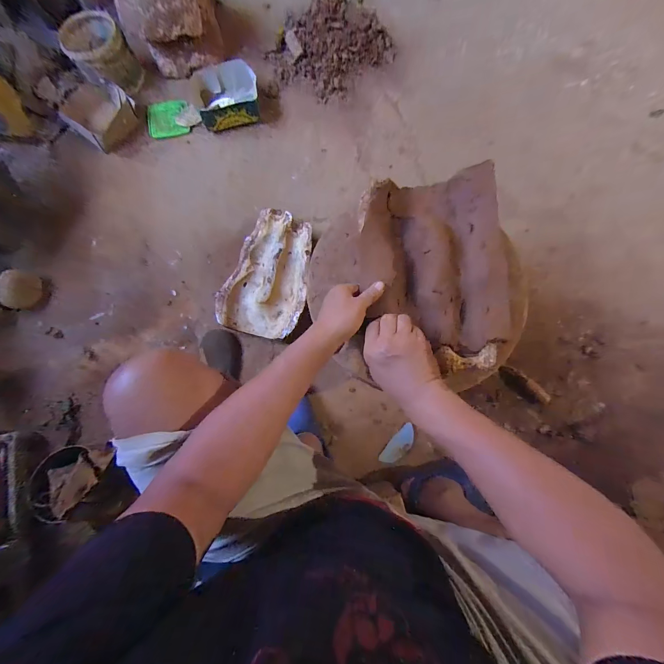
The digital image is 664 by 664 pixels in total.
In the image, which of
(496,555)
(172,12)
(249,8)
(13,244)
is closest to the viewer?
(496,555)

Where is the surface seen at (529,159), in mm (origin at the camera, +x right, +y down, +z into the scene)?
(651, -569, 969)

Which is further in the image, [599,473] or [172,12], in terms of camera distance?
[172,12]

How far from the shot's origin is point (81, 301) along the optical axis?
3.181 ft

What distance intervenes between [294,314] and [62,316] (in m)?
0.776

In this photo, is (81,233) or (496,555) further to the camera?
(81,233)

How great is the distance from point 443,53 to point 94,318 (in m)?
1.415

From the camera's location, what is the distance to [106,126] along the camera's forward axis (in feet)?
3.052

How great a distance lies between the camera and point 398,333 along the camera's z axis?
1.286ft

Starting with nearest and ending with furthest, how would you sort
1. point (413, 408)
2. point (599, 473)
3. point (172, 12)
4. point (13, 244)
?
point (413, 408) < point (599, 473) < point (172, 12) < point (13, 244)

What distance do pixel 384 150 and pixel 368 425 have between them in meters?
0.840

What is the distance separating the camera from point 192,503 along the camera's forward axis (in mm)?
288

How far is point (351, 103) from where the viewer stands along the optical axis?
960 millimetres

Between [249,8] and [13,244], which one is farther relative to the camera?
[249,8]

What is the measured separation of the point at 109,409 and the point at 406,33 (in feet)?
4.496

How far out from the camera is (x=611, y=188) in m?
0.917

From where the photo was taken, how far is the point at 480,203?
50.2cm

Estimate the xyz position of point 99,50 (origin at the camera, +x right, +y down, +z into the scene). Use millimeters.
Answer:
(-725, -875, 915)

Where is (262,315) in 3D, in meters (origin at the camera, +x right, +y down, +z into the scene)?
(-0.190, -0.044, 0.803)

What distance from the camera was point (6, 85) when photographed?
34.22 inches

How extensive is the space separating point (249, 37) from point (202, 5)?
0.548ft

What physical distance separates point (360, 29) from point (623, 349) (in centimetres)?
125.7

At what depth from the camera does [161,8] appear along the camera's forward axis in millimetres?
831
